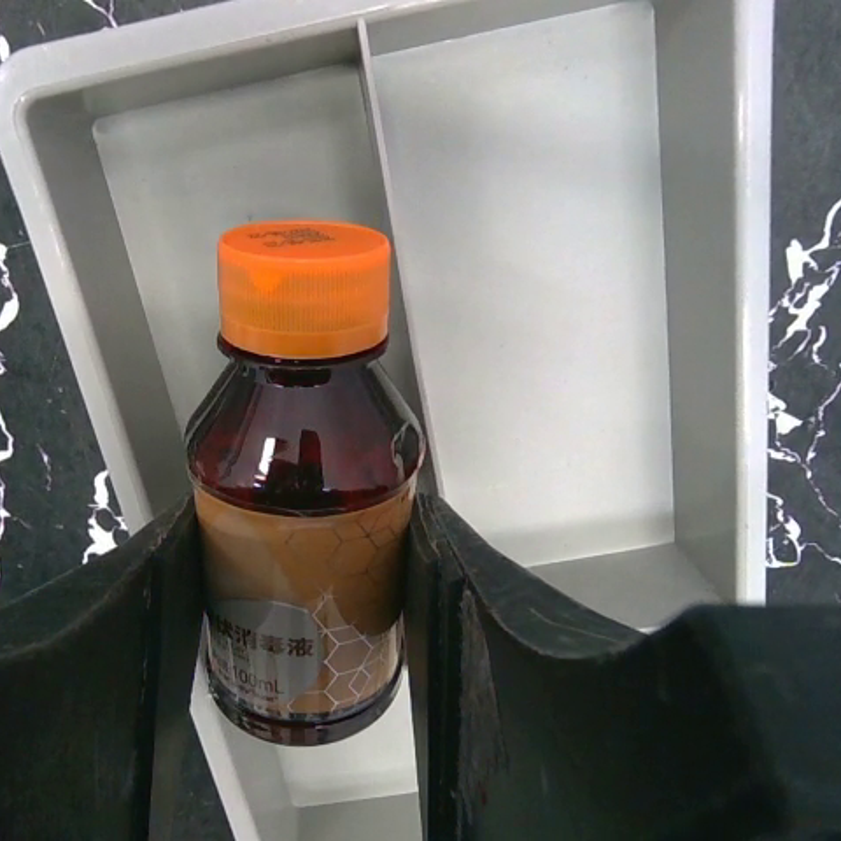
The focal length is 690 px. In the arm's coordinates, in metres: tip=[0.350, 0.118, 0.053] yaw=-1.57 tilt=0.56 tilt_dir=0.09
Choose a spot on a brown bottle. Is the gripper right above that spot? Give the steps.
Brown bottle: at (303, 437)
Spot straight below the gripper: (309, 504)
Error right in the image ≈ 0.001 m
Error up in the image ≈ 0.026 m
Image right, in the arm's axes = (cos(yaw), sin(yaw)) = (cos(-1.57), sin(-1.57)) = (0.001, -1.000)
Image up, in the arm's axes = (-sin(yaw), cos(yaw)) = (1.000, 0.001)
Move = error right · image right + error up · image up = 0.001 · (0.001, -1.000) + 0.026 · (1.000, 0.001) = (0.026, -0.001) m
Target = tip + move = (0.350, 0.118) + (0.026, -0.001) = (0.376, 0.117) m
Length of the move = √(0.026² + (-0.001)²) = 0.026 m
Lined up (within 0.02 m)? 0.026 ≥ 0.02, so no
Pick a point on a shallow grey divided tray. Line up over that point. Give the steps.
Shallow grey divided tray: at (558, 158)
Spot straight below the gripper: (309, 504)
Error right in the image ≈ 0.055 m
Error up in the image ≈ 0.073 m
Image right, in the arm's axes = (cos(yaw), sin(yaw)) = (cos(-1.57), sin(-1.57)) = (0.001, -1.000)
Image up, in the arm's axes = (-sin(yaw), cos(yaw)) = (1.000, 0.001)
Move = error right · image right + error up · image up = 0.055 · (0.001, -1.000) + 0.073 · (1.000, 0.001) = (0.073, -0.055) m
Target = tip + move = (0.350, 0.118) + (0.073, -0.055) = (0.423, 0.063) m
Length of the move = √(0.073² + (-0.055)²) = 0.091 m
Lined up before the move (within 0.02 m)? 0.091 ≥ 0.02, so no
